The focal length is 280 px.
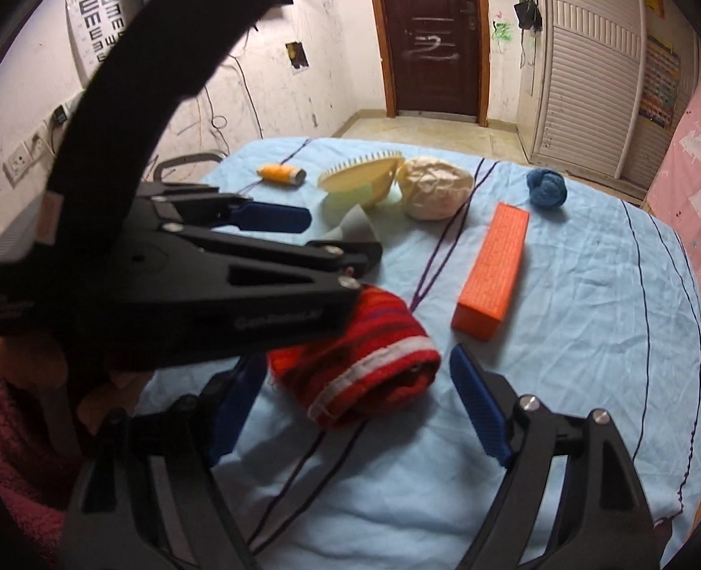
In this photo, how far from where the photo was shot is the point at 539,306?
136 mm

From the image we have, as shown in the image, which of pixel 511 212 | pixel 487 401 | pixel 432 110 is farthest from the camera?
pixel 432 110

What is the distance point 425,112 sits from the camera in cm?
205.3

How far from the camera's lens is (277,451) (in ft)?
0.37

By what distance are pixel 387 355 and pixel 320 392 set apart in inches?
1.14

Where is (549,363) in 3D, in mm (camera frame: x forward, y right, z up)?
(115, 104, -42)

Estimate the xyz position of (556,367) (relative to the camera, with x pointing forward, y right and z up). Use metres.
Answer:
(0.112, 0.108, -0.045)

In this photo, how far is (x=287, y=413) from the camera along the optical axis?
0.404 ft

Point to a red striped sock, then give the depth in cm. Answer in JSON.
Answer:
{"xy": [366, 368], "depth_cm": 10.0}

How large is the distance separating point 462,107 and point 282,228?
2485mm

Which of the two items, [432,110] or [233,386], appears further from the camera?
[432,110]

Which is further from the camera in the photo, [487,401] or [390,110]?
[390,110]

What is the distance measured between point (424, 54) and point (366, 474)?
99.68 inches

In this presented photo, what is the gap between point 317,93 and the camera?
1.58 m

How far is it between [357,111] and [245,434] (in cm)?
267.5

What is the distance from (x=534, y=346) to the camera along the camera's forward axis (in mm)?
123

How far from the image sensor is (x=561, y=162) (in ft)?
4.44

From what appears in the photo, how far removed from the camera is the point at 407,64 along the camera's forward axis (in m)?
1.74

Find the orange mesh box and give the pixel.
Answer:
(491,268)
